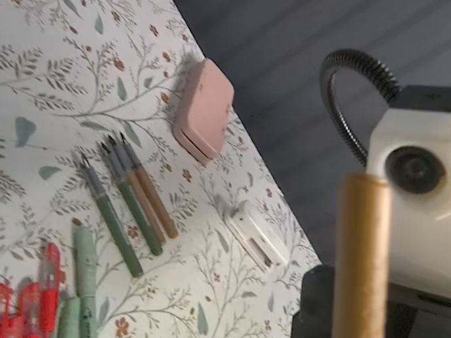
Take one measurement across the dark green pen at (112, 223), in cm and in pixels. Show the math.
True size: about 12.3 cm
Edges: (79, 153), (138, 276)
Apparent size = sqrt((138 - 79)^2 + (276 - 153)^2) = 136 px
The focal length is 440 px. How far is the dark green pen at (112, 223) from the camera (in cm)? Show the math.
Distance = focal length * true size / apparent size = 440 * 12.3 / 136 = 39.8 cm
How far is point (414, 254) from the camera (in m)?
0.176
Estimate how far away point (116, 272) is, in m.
0.406
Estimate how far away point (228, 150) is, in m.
0.663
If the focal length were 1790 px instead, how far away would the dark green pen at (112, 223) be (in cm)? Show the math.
Distance = focal length * true size / apparent size = 1790 * 12.3 / 136 = 161.9 cm
